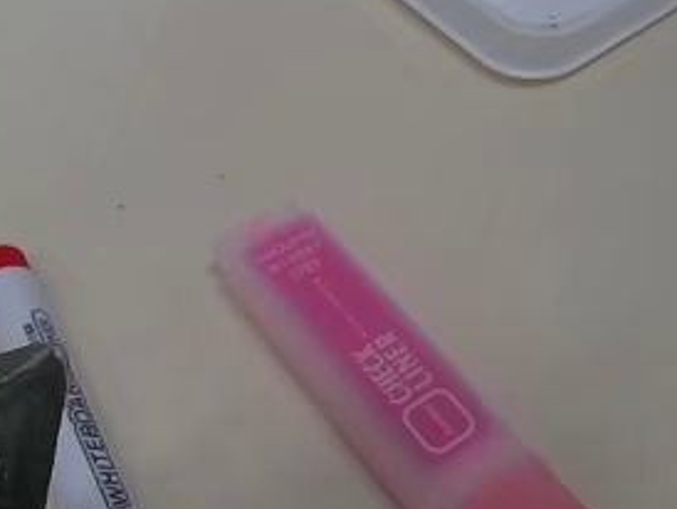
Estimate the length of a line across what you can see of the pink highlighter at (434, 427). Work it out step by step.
Physical size ≈ 2.4 cm
Endpoints: (377, 475), (475, 395)
Apparent size = sqrt((475 - 377)^2 + (475 - 395)^2) = 127 px
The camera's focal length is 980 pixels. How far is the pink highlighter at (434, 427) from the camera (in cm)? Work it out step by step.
Distance = focal length * physical size / apparent size = 980 * 2.4 / 127 = 18.5 cm
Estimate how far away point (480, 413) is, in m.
0.186
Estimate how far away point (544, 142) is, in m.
0.241
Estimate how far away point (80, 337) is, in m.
0.209
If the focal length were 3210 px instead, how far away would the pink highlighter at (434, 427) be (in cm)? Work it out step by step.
Distance = focal length * physical size / apparent size = 3210 * 2.4 / 127 = 60.7 cm
